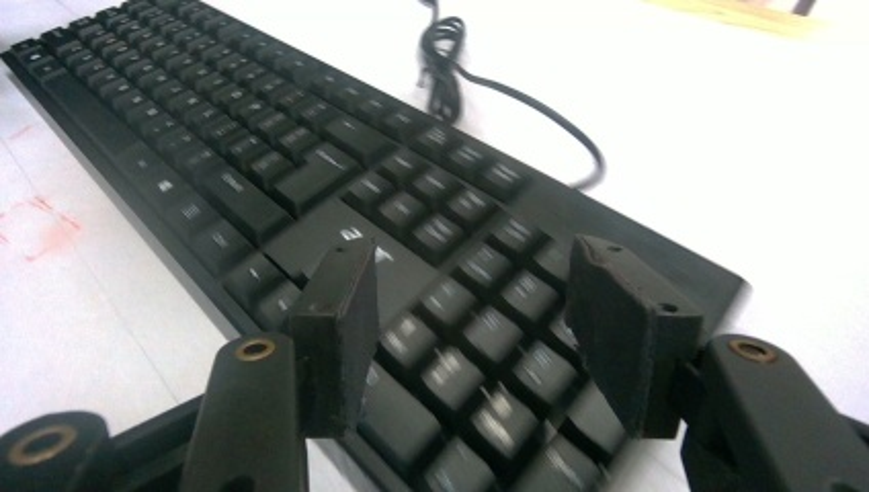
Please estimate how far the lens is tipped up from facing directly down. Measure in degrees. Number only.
40
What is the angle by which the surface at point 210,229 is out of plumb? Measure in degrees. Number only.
86
